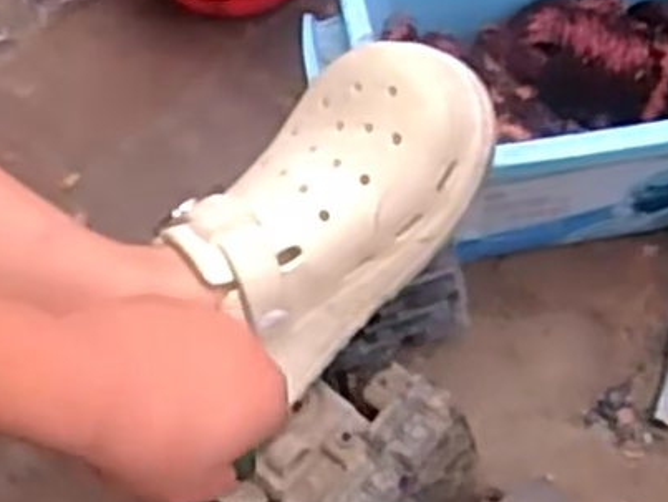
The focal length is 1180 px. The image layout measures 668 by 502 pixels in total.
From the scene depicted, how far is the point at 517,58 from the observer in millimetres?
694

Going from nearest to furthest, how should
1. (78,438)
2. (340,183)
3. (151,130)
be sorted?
(78,438)
(340,183)
(151,130)

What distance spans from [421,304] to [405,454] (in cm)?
9.7

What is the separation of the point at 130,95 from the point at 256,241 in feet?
1.060

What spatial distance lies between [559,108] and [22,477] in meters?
0.389

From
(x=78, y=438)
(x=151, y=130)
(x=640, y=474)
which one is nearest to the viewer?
(x=78, y=438)

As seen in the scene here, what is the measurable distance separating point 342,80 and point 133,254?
5.16 inches

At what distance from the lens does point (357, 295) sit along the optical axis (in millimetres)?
576

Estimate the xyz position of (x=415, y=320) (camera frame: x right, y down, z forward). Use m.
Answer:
(0.046, 0.039, 0.666)

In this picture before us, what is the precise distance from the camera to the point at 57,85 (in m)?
0.838

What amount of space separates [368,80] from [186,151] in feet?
0.917

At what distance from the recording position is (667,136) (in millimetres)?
595

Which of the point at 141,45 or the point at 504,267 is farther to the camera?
the point at 141,45

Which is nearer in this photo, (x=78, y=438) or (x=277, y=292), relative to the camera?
(x=78, y=438)

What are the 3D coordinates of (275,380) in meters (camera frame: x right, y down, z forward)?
(-0.022, 0.049, 0.453)

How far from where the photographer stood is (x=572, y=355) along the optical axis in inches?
27.81

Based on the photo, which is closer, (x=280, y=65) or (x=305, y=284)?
(x=305, y=284)

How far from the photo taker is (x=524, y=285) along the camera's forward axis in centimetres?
73.0

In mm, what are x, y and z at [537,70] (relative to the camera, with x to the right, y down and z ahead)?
(121, -107, 694)

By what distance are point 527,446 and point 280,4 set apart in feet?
1.181

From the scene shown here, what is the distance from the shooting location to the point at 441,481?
626 mm

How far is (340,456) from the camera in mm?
602

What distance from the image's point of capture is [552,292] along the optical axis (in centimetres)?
72.8
